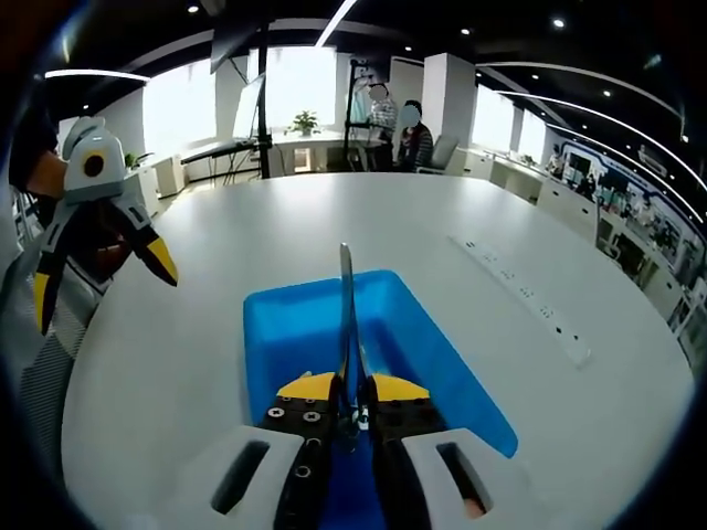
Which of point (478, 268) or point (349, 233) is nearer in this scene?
point (478, 268)

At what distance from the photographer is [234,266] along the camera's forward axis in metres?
0.27

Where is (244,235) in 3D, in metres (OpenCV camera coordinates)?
(-0.175, -0.055, 0.340)

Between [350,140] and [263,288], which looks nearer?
[263,288]

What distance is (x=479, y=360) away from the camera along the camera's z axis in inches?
7.00

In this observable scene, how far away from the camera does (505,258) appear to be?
324mm

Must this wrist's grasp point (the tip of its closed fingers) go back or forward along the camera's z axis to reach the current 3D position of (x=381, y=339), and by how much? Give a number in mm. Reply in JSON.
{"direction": "forward", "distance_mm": 70}

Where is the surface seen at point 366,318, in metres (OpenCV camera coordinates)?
(0.010, 0.043, 0.207)

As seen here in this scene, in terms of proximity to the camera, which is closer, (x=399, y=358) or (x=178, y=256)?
(x=399, y=358)

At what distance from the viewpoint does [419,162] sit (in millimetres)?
1891

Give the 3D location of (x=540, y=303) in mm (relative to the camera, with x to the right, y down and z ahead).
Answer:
(250, 44, 239)

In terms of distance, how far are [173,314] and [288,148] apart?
208.0 cm

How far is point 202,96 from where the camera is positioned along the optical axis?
255.6 cm

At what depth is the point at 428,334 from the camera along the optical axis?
5.92 inches

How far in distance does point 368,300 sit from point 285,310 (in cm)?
7.0

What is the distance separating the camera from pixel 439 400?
0.449ft

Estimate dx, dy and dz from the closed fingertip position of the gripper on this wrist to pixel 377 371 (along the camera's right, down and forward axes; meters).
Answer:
(0.014, 0.017, 0.045)

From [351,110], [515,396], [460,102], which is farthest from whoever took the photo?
[460,102]

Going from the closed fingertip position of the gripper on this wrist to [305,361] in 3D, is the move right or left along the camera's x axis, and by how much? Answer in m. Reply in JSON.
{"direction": "left", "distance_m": 0.043}

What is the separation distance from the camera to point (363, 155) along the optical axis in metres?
2.07

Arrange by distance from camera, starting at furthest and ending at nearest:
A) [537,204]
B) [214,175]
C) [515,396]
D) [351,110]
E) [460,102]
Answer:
[214,175]
[460,102]
[537,204]
[351,110]
[515,396]

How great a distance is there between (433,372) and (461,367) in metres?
0.03

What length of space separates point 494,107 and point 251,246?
5.63 m

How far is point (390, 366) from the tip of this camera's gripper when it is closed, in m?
0.06

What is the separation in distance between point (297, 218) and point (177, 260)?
8.57 inches

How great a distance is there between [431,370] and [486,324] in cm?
10.9

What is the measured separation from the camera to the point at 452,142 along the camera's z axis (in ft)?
6.07
